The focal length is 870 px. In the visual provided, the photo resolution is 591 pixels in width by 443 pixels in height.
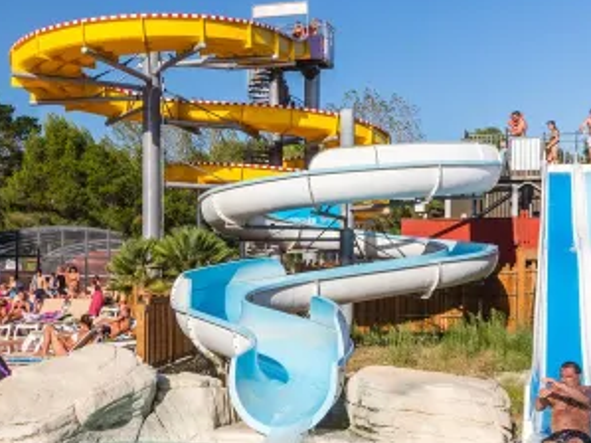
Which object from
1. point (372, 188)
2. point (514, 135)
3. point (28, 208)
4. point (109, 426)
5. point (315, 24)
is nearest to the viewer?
point (109, 426)

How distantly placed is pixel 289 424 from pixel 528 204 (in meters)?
12.2

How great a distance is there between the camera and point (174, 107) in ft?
67.4

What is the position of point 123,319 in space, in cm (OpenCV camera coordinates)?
(-252, 143, 1269)

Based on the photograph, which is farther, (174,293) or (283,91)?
(283,91)

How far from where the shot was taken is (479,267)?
41.1ft

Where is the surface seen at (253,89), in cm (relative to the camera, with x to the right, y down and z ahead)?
(-119, -374, 2521)

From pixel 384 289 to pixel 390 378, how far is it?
365cm

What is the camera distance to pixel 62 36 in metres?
16.6

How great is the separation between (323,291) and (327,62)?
38.2ft

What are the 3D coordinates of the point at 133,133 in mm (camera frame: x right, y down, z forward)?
(-9193, -4962, 49789)

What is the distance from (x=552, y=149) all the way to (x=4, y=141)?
40.8 metres

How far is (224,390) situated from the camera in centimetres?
863

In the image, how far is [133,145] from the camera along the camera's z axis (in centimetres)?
4890

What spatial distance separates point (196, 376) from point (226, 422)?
756 millimetres

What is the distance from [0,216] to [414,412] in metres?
42.3

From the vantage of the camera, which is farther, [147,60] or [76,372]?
[147,60]

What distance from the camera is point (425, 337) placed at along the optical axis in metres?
12.8

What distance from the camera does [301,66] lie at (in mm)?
22256

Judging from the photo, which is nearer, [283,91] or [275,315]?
[275,315]

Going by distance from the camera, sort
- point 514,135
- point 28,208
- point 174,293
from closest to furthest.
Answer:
point 174,293 < point 514,135 < point 28,208

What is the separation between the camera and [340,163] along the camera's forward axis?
1219 cm

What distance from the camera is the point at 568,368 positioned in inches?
274
